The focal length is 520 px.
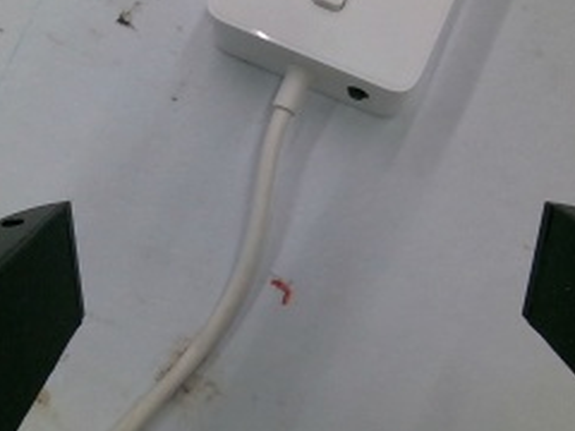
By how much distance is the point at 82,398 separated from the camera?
8.21 inches

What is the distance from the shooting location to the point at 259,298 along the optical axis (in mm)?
213

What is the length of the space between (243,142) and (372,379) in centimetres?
11.0

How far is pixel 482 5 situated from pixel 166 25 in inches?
5.36

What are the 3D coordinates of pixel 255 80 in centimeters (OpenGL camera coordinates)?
(-1.4, 5.8, -22.3)

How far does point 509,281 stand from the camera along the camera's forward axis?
214 mm

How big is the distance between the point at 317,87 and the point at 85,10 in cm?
11.0

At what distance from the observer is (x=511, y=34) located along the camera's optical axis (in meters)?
0.225

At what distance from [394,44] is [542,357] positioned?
0.135 m

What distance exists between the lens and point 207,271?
0.703ft

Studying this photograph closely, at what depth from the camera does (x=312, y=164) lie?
0.219 m

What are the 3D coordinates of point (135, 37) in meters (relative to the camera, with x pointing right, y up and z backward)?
(-0.067, 0.079, -0.226)

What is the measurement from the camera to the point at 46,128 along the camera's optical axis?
22.1 centimetres

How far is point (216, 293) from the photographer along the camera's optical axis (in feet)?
0.700

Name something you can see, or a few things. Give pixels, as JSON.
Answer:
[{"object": "cord", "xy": [233, 293]}]
